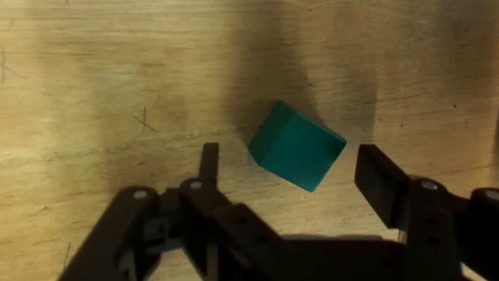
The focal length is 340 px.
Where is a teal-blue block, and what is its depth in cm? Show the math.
Location: (295, 148)
Edge pixels: (260, 127), (329, 168)
Apparent size = sqrt((329 - 260)^2 + (168 - 127)^2) = 80 px
Actual size ≈ 3.9 cm
Depth = focal length * actual size / apparent size = 340 * 3.9 / 80 = 16.6 cm
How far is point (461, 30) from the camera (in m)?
0.183
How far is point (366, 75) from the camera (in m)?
0.181
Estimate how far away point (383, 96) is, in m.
0.186
